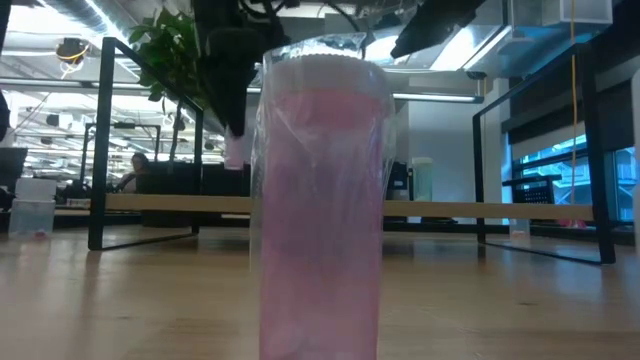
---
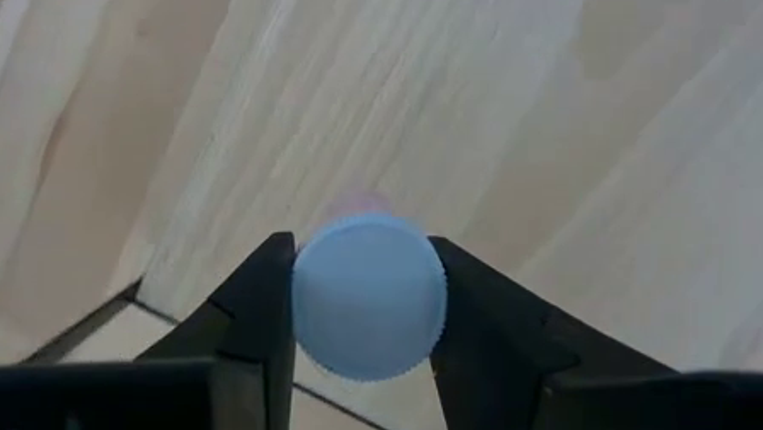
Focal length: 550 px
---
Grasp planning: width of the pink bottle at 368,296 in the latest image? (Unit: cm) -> 2.7
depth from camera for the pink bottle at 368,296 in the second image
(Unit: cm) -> 9.0
